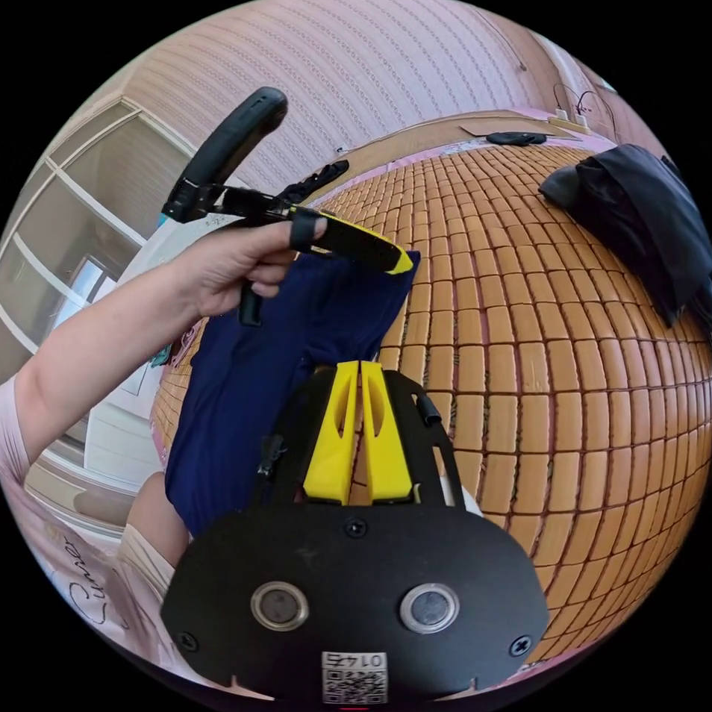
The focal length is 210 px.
point (448,315) z distance from camera (centimeters): 20.4
point (399,234) rearward offset from point (360,510) (centimeters): 25.9
estimated depth of point (372,323) (centimeters): 24.5
camera-to-point (389,340) distance (centimeters): 22.8
point (330,438) observed depth (centimeters): 7.4
